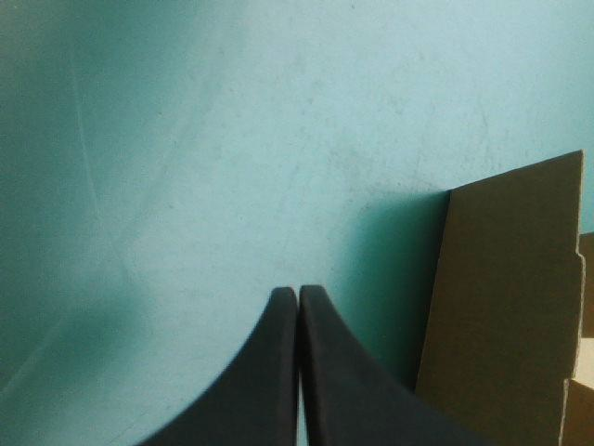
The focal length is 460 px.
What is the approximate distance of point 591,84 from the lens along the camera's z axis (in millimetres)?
483

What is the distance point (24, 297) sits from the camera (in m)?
0.207

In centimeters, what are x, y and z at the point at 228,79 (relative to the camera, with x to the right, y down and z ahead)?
(-3.9, -7.3, 27.8)

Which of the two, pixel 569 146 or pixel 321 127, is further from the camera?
pixel 569 146

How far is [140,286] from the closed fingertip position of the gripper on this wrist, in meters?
0.137

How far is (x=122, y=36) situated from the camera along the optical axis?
251 mm

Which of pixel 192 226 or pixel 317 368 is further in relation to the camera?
pixel 192 226

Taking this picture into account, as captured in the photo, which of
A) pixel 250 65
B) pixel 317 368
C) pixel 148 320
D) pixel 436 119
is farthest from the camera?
pixel 436 119

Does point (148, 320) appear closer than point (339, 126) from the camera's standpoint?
Yes

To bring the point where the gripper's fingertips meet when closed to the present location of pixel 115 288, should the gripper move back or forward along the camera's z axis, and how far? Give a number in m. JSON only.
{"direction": "forward", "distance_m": 0.106}

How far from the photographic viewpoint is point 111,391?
21.7 centimetres

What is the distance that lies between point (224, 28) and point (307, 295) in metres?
0.221

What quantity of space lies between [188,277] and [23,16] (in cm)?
15.3

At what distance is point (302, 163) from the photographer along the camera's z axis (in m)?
0.293

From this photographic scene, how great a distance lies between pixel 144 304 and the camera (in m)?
0.231

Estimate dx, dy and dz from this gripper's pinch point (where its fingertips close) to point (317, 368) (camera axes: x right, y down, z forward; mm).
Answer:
(3, -2, -40)

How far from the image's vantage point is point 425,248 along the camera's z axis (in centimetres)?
32.9

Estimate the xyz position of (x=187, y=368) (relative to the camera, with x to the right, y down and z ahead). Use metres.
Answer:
(-0.054, 0.086, 0.235)

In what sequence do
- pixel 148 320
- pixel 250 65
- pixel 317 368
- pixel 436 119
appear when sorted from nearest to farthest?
pixel 317 368 → pixel 148 320 → pixel 250 65 → pixel 436 119

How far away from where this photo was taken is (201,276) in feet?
0.812

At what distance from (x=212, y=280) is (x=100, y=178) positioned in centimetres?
7.8

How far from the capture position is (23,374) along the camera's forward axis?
20.1 cm

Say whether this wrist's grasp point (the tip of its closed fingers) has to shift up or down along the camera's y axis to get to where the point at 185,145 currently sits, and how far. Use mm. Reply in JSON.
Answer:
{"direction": "up", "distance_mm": 62}

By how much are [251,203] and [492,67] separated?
27.2cm

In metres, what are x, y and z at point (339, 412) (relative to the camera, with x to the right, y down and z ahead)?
(0.007, 0.030, 0.066)

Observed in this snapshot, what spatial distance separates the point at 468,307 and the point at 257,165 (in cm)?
15.4

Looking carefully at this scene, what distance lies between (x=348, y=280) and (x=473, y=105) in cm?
19.8
